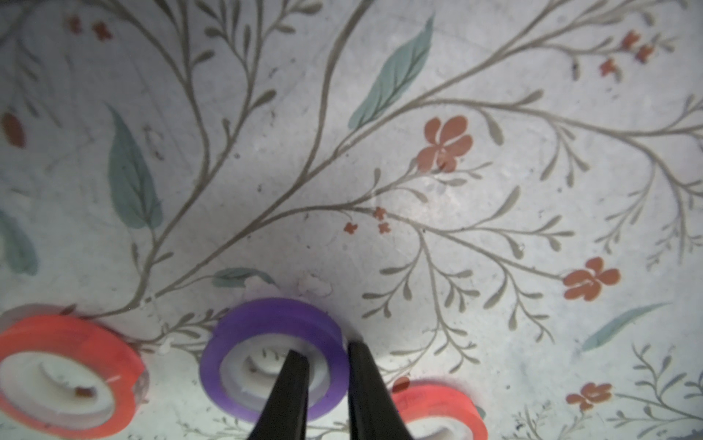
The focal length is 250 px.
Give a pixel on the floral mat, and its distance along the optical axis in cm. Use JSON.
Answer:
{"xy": [418, 76], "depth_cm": 6.1}

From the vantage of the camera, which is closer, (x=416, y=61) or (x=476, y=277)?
(x=416, y=61)

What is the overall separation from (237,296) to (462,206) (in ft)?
0.26

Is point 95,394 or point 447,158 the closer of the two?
point 447,158

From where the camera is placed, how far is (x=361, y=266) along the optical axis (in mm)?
81

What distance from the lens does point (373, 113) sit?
0.06 metres

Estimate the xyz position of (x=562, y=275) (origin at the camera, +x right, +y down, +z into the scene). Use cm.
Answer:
(7.8, 1.8, 8.3)

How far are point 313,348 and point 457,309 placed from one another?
0.176ft

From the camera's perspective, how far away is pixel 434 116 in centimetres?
6.5

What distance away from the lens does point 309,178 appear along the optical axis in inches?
2.76

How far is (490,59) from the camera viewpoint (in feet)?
0.20

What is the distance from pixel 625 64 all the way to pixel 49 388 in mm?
213

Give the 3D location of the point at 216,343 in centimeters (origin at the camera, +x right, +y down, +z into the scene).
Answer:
(-4.1, 4.2, 8.7)

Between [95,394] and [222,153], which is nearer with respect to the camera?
[222,153]

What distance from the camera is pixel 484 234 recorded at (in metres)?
0.08

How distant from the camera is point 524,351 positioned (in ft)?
0.32

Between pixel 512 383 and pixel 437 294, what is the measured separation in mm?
59

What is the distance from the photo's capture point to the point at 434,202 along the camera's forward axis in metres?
0.07
